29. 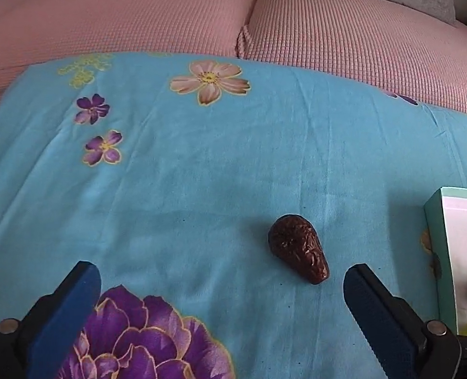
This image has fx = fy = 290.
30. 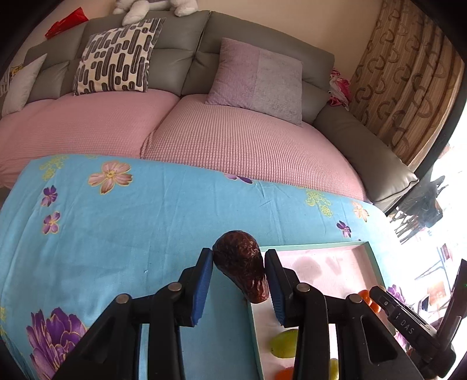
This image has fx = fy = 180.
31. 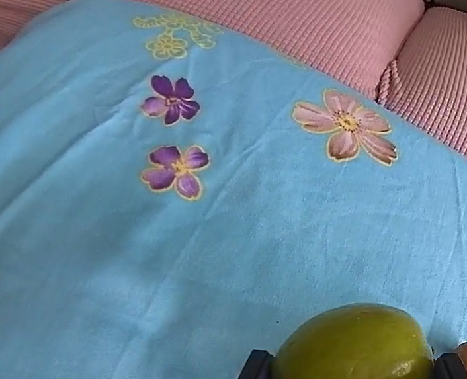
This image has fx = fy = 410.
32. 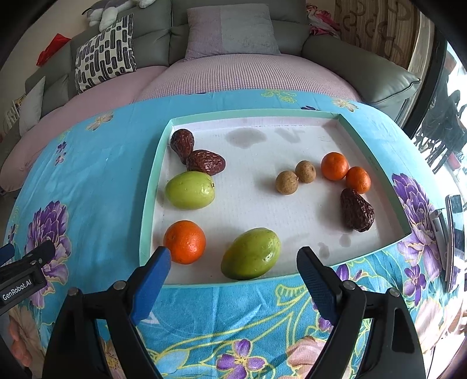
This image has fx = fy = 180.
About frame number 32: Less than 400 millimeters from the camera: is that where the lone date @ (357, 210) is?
Yes.
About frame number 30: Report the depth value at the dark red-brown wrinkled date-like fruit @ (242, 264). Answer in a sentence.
The dark red-brown wrinkled date-like fruit @ (242, 264) sits about 114 millimeters away.
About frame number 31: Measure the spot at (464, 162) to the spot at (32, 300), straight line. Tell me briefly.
That's roughly 342 millimeters.
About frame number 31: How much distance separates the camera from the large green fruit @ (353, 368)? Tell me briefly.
Its depth is about 91 millimeters.
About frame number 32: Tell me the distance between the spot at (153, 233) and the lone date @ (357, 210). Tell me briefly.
It's about 203 millimeters.
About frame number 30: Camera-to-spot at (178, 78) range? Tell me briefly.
Somewhere near 641 millimeters.
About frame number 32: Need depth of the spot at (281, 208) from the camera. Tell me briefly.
Somewhere near 184 millimeters.
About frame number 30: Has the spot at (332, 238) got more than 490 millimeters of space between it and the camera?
No.
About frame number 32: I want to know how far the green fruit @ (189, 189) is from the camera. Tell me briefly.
It's 163 millimeters away.
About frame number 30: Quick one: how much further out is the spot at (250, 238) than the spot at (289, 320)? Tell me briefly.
Roughly 63 millimeters farther from the camera.
